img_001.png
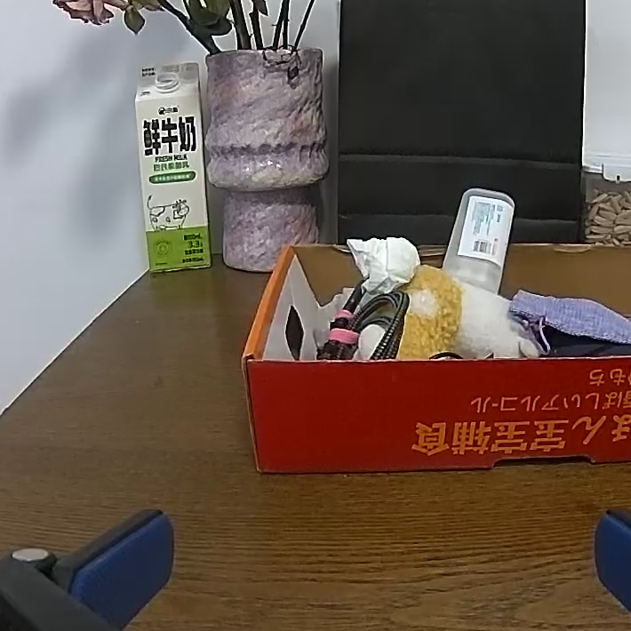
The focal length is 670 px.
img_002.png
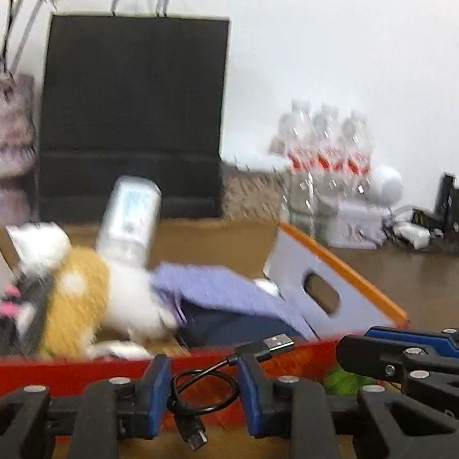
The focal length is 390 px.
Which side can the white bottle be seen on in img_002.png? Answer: left
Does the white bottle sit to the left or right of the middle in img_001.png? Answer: right
